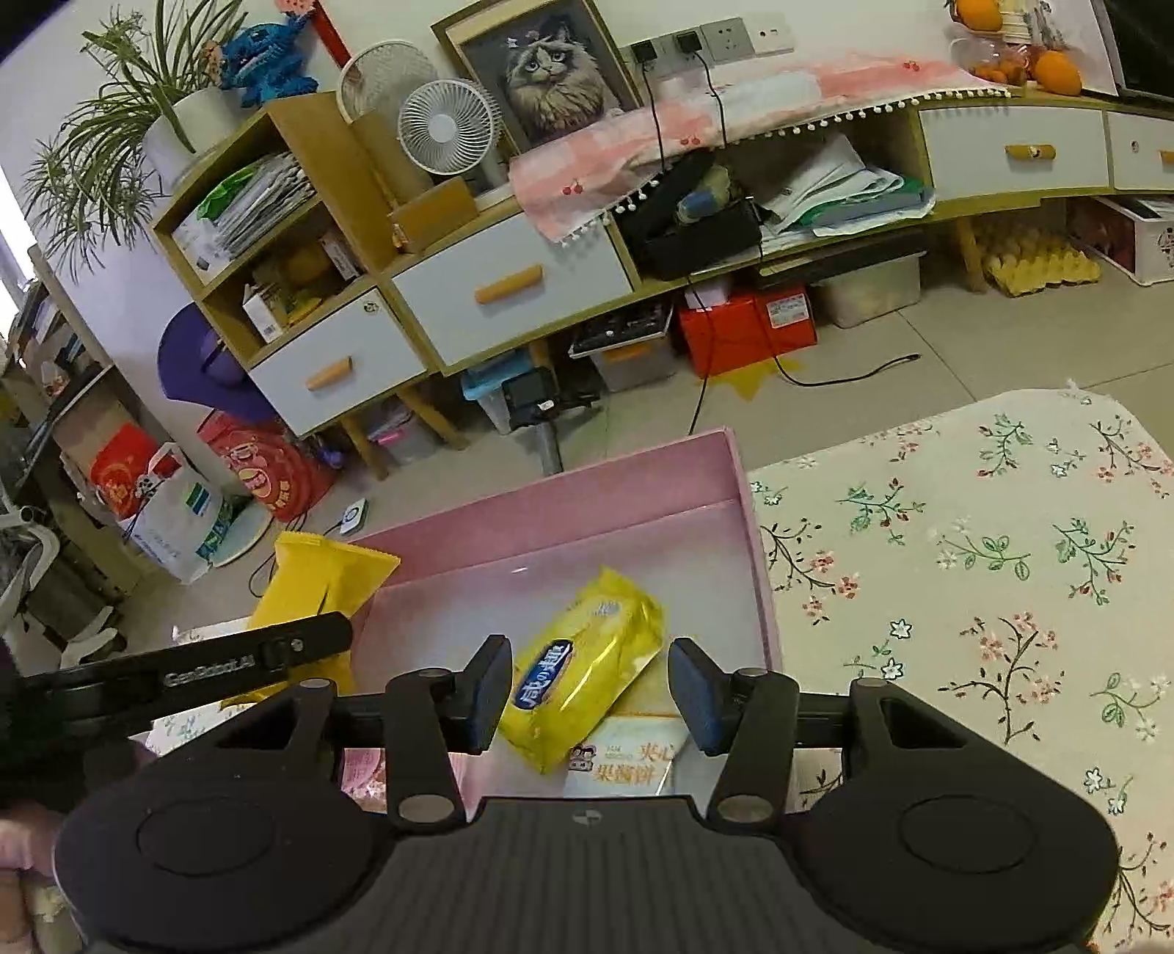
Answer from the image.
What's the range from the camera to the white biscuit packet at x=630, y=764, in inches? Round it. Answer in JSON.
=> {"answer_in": 7}
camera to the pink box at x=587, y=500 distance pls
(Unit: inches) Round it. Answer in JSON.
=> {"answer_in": 11}
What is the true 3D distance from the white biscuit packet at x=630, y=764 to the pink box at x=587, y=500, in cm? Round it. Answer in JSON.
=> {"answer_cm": 14}
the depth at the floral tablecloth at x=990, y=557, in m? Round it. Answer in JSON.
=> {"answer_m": 0.19}
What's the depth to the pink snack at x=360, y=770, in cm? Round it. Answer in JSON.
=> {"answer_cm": 21}
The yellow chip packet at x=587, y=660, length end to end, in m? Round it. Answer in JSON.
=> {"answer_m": 0.08}
